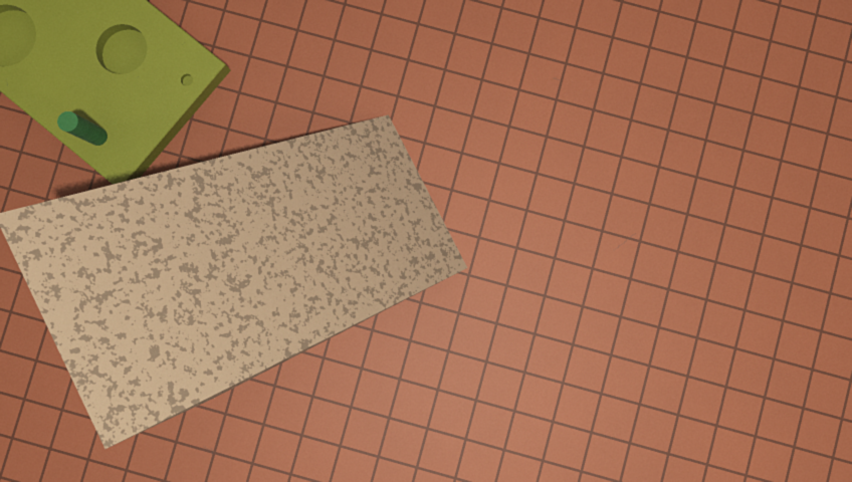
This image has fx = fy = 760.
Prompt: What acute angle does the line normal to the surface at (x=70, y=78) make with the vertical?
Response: 0°

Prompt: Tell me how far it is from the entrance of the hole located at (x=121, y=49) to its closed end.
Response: 0.9 cm

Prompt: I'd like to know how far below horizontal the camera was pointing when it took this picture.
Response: 86°

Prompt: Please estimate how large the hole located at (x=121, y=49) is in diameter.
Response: 2.8 cm

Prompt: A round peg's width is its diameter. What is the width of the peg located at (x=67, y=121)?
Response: 1.0 cm

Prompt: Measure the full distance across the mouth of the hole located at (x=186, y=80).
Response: 0.7 cm

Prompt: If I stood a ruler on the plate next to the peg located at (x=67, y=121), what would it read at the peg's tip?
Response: 3.5 cm

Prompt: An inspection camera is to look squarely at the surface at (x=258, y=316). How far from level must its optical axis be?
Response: 49°

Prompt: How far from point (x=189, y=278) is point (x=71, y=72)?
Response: 17.0 cm

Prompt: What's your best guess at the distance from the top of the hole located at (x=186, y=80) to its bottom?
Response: 0.3 cm

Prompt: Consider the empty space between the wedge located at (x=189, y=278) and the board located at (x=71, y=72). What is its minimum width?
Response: 2.7 cm

